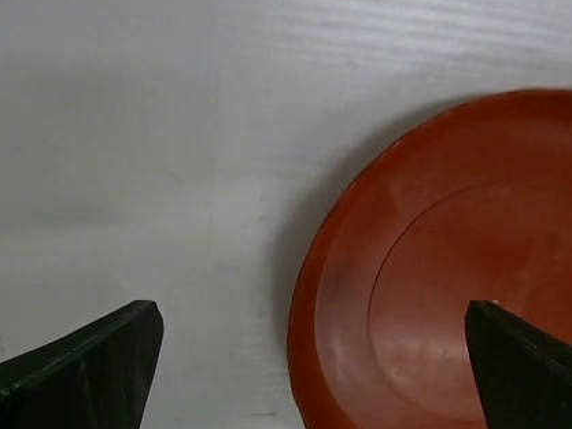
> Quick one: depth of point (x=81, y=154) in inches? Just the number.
6.9
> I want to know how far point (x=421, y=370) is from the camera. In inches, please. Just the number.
8.2
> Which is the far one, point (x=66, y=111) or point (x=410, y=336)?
point (x=410, y=336)
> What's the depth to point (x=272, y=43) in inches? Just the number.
6.8
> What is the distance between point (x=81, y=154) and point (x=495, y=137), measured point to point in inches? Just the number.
5.5
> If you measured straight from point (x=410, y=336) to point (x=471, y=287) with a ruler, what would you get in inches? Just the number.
1.2
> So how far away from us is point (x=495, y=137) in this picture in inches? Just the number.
7.3
